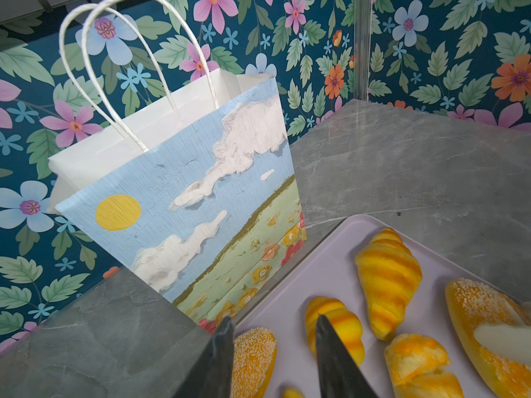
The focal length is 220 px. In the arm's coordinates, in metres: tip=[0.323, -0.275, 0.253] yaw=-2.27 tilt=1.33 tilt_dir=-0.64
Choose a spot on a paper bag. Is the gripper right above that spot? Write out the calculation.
Paper bag: pixel (193, 192)
Spot straight below the gripper: below the image
Offset right in the image ≈ -0.082 m
Offset up in the image ≈ 0.131 m
Image right, in the arm's axes = (cos(yaw), sin(yaw)) = (cos(-2.27), sin(-2.27)) = (-0.644, -0.765)
Image up, in the arm's axes = (-sin(yaw), cos(yaw)) = (0.765, -0.644)
Move = offset right * image right + offset up * image up = -0.082 * (-0.644, -0.765) + 0.131 * (0.765, -0.644) = (0.153, -0.022) m
Goal = tip + move = (0.323, -0.275) + (0.153, -0.022) = (0.476, -0.297) m
Distance to move = sqrt(0.153^2 + (-0.022)^2) = 0.155 m
Lined up (within 0.02 m)? 0.155 >= 0.02, so no
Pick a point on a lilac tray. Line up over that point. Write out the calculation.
Lilac tray: pixel (317, 269)
Spot straight below the gripper: below the image
Offset right in the image ≈ 0.019 m
Offset up in the image ≈ 0.168 m
Image right, in the arm's axes = (cos(yaw), sin(yaw)) = (cos(-2.27), sin(-2.27)) = (-0.644, -0.765)
Image up, in the arm's axes = (-sin(yaw), cos(yaw)) = (0.765, -0.644)
Move = offset right * image right + offset up * image up = 0.019 * (-0.644, -0.765) + 0.168 * (0.765, -0.644) = (0.116, -0.123) m
Goal = tip + move = (0.323, -0.275) + (0.116, -0.123) = (0.439, -0.398) m
Distance to move = sqrt(0.116^2 + (-0.123)^2) = 0.169 m
Lined up to begin with (within 0.02 m)? 0.169 >= 0.02, so no
